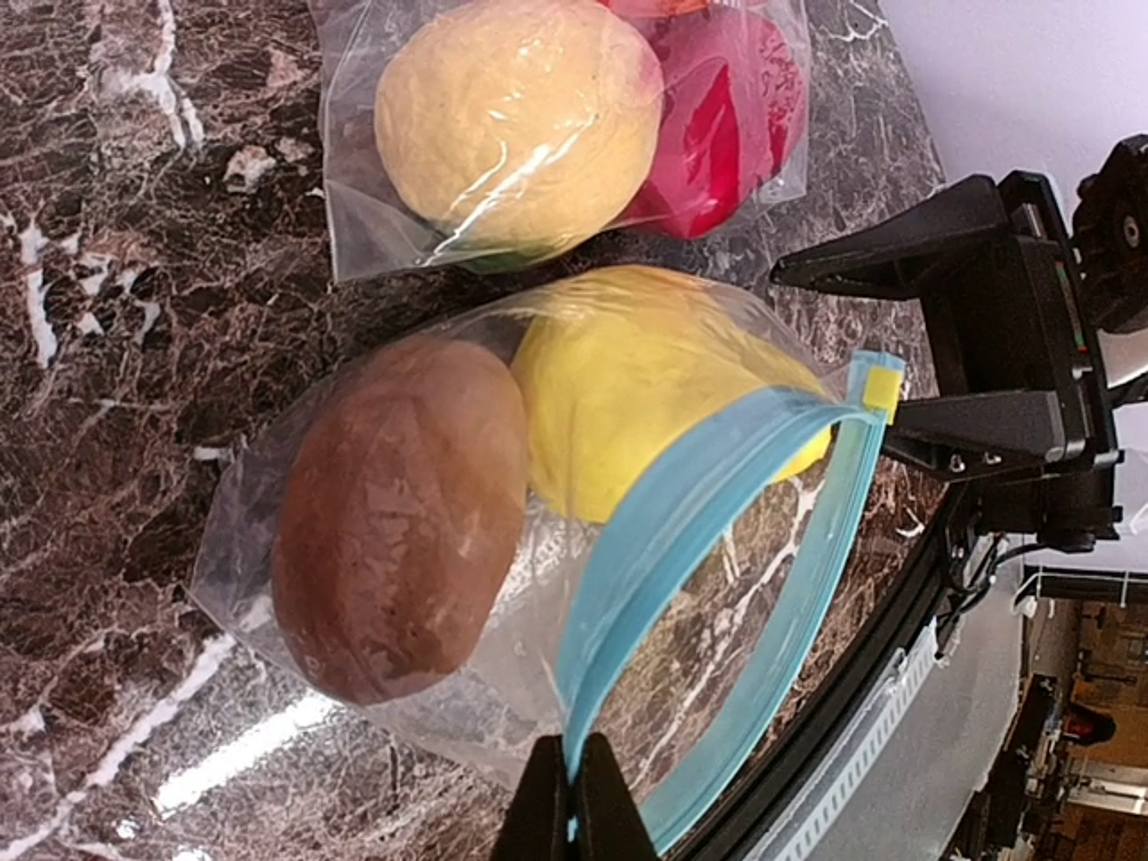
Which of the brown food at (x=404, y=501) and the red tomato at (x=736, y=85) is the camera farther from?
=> red tomato
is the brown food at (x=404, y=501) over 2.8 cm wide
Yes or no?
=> Yes
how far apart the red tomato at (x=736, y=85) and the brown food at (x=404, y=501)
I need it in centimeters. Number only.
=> 15.5
